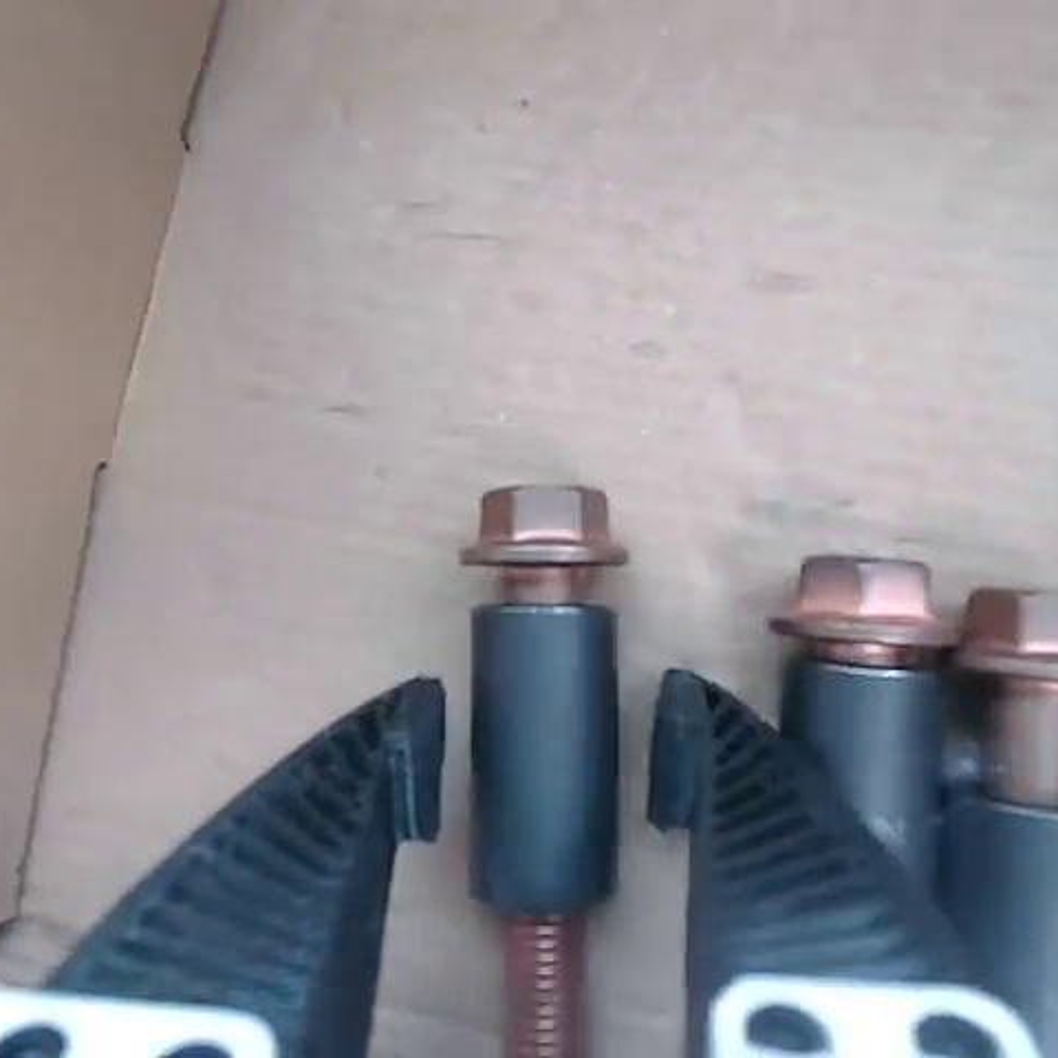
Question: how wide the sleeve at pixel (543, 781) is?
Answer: My estimate is 1.9 centimeters.

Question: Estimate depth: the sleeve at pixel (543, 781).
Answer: Close to 12.5 centimeters.

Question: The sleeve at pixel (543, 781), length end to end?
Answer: It measures roughly 3.8 centimeters.

